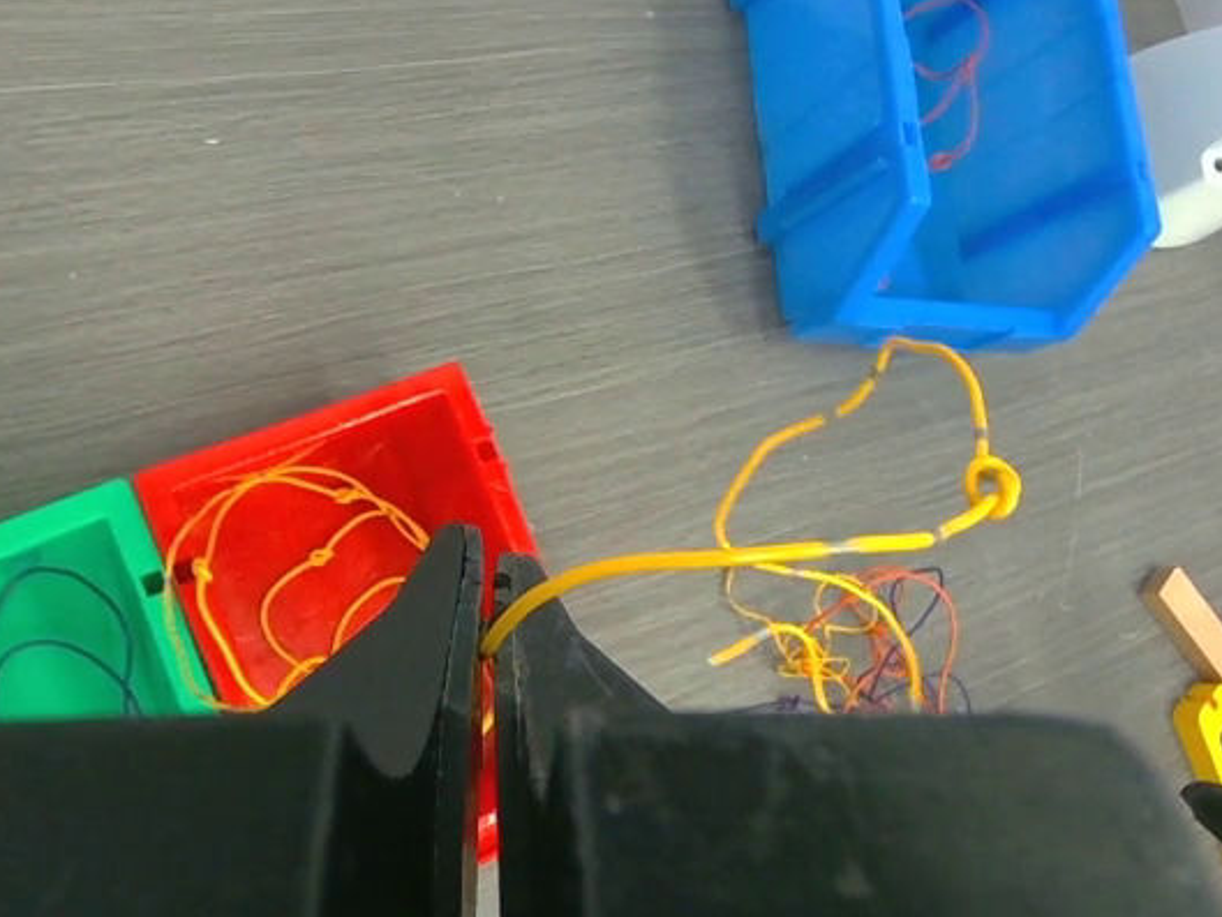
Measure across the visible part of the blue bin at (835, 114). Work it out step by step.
Real span: about 17.7 cm
Opposite edges: (758, 133), (1134, 89)
Apparent span = sqrt((1134 - 758)^2 + (133 - 89)^2) = 379 px
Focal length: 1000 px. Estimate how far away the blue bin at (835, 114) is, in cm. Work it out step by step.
Depth = focal length * real span / apparent span = 1000 * 17.7 / 379 = 46.7 cm
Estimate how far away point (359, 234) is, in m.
0.443
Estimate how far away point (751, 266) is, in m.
0.516
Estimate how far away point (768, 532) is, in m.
0.489
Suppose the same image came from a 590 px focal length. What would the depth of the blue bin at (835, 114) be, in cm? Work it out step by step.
Depth = focal length * real span / apparent span = 590 * 17.7 / 379 = 27.6 cm
